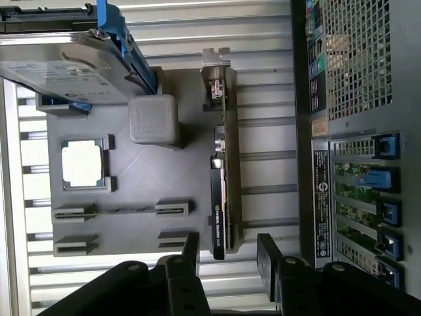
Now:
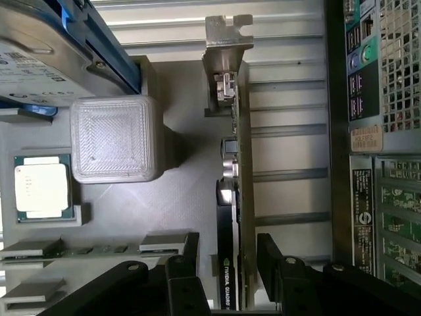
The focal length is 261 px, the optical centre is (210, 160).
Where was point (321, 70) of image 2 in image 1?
[291, 76]
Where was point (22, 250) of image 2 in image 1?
[69, 208]
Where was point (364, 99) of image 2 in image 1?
[319, 98]
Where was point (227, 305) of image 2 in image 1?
[218, 238]
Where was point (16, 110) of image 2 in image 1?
[68, 105]
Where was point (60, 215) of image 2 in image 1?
[95, 184]
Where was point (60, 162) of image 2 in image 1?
[95, 144]
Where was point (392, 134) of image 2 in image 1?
[334, 122]
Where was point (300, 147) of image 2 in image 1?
[275, 134]
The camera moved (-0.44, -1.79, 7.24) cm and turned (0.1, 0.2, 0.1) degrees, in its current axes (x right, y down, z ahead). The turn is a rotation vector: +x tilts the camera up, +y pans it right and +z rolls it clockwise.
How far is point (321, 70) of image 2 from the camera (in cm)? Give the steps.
In image 1: (291, 76)
Lens distortion: small
Corrected for the turn = (291, 76) rotated by (-0.1, -0.2, -0.1) degrees = (290, 76)
Disparity in x = 290 − 321 = -31 px
Pixels from centre = 290 − 210 = 80 px
Depth = (focal length × move right − pixels from centre × move ahead) / disparity = (261 × (-0.44) − 80 × 7.24) / (-31) = (-114.84 − 579.2) / (-31) = -694.04 / (-31) = 22.4 cm
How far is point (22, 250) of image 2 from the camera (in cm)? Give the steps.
In image 1: (69, 208)
Lens distortion: small
Corrected for the turn = (69, 208) rotated by (-0.1, -0.2, -0.1) degrees = (68, 209)
Disparity in x = 68 − 22 = 46 px
Pixels from centre = 68 − 210 = -142 px
Depth = (focal length × move right − pixels from centre × move ahead) / disparity = (261 × (-0.44) − (-142) × 7.24) / 46 = (-114.84 − (-1028.08)) / 46 = 913.24 / 46 = 19.9 cm
